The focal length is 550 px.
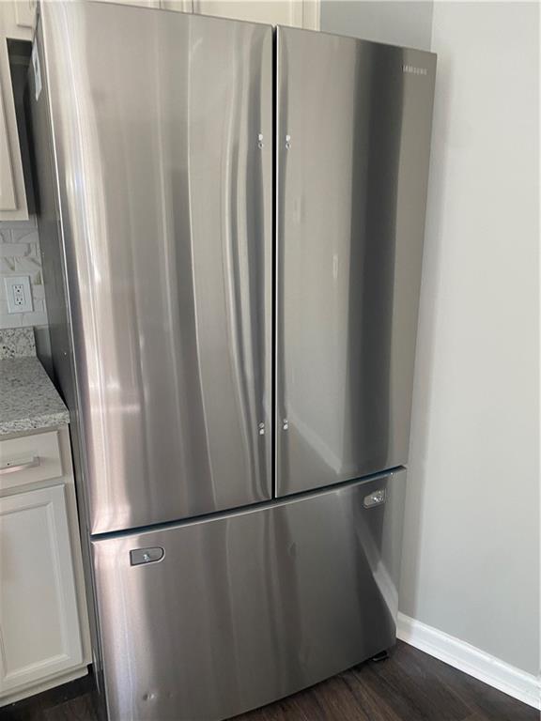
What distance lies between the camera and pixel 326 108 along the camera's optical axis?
1.26 meters

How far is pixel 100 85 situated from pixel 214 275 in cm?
42

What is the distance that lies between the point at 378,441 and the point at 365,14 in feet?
4.12

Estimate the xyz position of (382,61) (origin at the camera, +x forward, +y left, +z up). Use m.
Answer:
(1.30, -0.27, 0.71)

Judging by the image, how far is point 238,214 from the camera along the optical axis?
1201 millimetres

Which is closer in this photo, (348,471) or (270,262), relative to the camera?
(270,262)

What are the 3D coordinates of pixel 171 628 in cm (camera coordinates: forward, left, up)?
(137, 25, -67)

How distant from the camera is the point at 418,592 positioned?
72.2 inches

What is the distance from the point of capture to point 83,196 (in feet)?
3.53

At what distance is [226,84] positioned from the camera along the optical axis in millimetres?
1135

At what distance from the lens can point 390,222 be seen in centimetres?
142

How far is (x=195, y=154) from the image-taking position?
1.14 m

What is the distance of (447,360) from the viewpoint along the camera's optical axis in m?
1.62

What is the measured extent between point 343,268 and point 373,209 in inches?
6.6

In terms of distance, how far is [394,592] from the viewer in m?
1.75

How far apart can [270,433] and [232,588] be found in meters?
0.42

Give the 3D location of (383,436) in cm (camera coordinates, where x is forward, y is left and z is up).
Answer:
(158, -33, -22)

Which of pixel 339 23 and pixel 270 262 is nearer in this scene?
pixel 270 262

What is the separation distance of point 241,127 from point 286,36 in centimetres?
21

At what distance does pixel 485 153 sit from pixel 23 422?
1.35 m

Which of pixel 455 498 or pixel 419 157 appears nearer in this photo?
pixel 419 157
